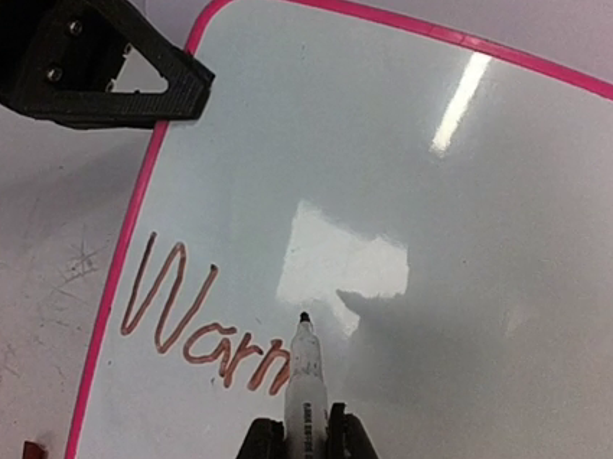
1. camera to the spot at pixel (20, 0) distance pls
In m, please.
About 0.160 meters.
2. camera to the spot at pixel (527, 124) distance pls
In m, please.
About 0.162 meters.
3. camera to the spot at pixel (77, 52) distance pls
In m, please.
About 0.184 meters.
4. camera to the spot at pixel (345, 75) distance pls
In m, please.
About 0.178 meters.
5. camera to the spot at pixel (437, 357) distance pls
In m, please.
About 0.172 meters.
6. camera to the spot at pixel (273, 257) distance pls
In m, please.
About 0.185 meters.
